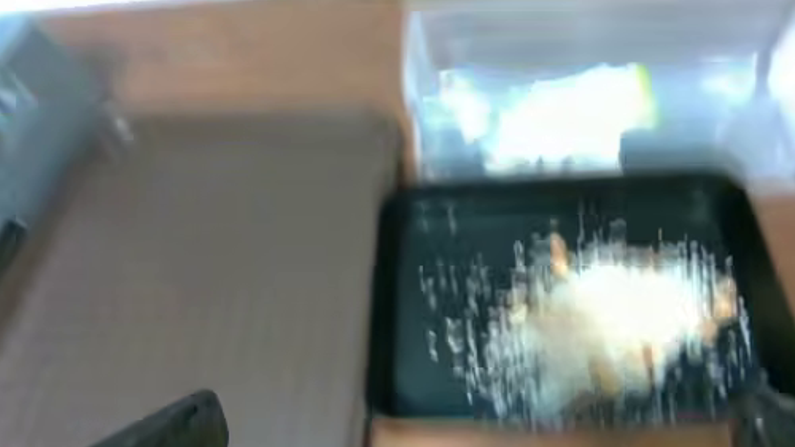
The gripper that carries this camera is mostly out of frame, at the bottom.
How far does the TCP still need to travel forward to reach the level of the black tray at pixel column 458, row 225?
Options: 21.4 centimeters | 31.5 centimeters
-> 31.5 centimeters
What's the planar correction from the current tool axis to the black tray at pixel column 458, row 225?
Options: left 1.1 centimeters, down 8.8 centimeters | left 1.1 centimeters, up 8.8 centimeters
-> left 1.1 centimeters, down 8.8 centimeters
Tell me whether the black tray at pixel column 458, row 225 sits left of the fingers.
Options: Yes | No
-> Yes
